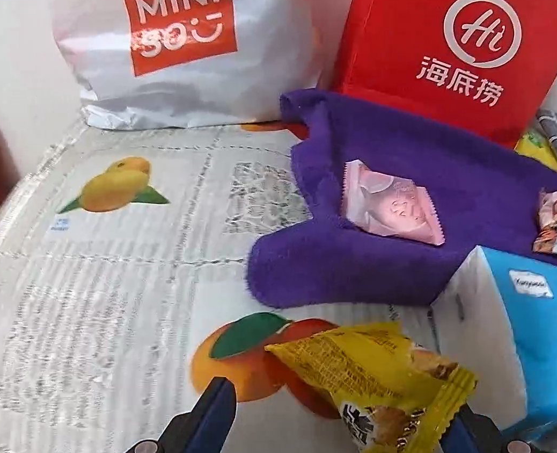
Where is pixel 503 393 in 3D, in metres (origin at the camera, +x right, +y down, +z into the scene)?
(0.089, 0.063, 0.095)

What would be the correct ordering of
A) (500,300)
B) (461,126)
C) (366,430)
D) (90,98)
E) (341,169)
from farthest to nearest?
(461,126), (90,98), (341,169), (500,300), (366,430)

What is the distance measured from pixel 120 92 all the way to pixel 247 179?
0.508 feet

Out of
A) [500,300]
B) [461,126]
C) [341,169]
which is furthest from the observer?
[461,126]

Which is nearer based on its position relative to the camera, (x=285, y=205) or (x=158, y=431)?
(x=158, y=431)

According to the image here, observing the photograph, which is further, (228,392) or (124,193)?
(124,193)

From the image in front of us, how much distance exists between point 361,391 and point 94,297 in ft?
0.480

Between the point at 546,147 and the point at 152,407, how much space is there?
0.504 meters

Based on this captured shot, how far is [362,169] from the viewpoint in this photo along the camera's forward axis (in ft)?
0.702

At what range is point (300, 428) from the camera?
12.1 centimetres

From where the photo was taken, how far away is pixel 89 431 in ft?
0.357

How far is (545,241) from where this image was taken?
22.2cm

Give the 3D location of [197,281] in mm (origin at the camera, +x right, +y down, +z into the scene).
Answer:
(-44, 28, 174)

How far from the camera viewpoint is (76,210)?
20.8 centimetres

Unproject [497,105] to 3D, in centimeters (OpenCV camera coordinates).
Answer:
(22.6, -14.7, 28.6)

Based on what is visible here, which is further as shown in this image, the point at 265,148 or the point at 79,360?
the point at 265,148

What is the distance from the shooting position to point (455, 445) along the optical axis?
6.8 cm

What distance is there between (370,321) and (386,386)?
72 millimetres

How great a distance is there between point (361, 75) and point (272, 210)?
18.0 centimetres

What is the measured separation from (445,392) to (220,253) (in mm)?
141

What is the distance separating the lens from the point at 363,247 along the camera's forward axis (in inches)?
6.14

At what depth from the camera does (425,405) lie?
83 mm

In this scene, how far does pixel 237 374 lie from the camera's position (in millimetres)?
138
